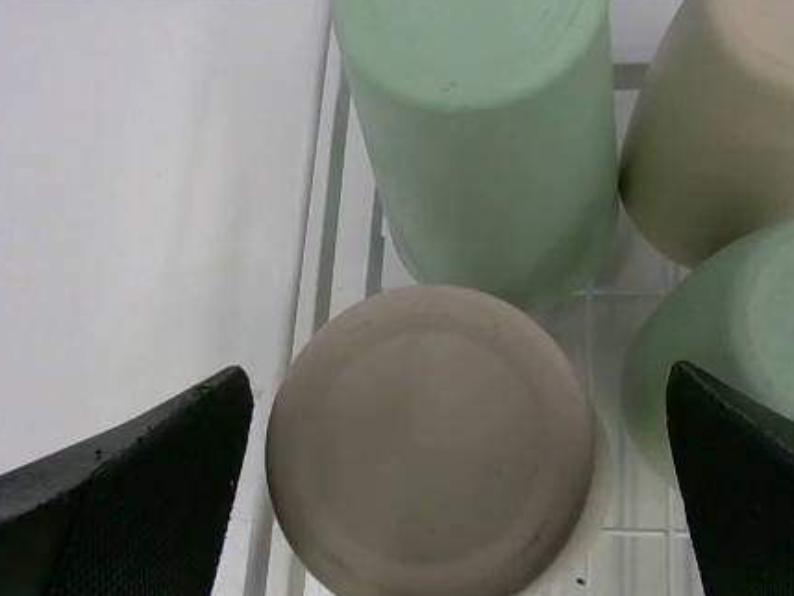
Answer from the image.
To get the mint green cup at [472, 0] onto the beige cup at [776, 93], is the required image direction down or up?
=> Down
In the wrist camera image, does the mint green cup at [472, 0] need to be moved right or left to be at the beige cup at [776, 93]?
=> Right
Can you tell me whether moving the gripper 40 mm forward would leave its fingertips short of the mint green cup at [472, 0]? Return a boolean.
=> True
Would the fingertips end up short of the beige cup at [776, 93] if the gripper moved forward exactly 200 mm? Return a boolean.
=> False
